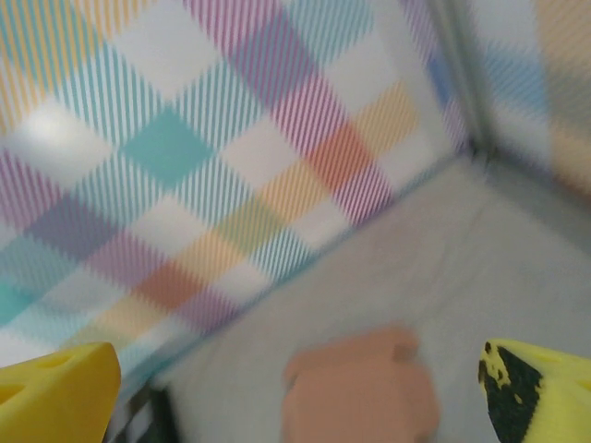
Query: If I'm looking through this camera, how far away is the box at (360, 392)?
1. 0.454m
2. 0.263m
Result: 1
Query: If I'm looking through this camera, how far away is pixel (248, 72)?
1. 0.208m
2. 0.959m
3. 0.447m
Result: 3
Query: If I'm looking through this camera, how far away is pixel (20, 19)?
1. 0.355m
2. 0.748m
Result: 1
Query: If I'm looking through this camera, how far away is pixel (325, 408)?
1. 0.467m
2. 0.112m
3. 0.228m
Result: 1
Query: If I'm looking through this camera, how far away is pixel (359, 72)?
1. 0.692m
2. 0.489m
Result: 2
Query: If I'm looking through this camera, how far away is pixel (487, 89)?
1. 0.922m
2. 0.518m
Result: 2
